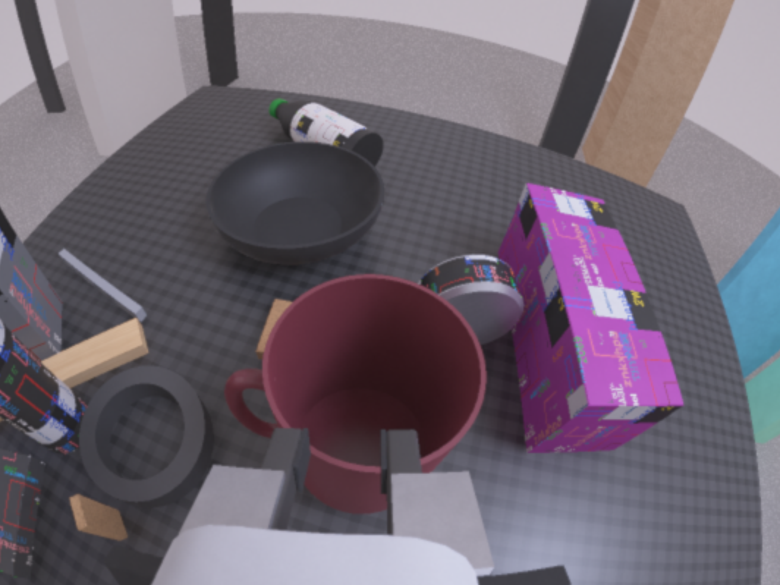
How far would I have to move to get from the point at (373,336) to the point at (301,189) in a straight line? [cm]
26.1 cm
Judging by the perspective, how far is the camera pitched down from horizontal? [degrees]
51 deg
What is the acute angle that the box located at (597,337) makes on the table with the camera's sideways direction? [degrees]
88 deg
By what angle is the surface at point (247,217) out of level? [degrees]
32 deg
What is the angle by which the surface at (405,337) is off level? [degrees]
90 deg
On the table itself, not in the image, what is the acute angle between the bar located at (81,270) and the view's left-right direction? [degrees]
26 deg
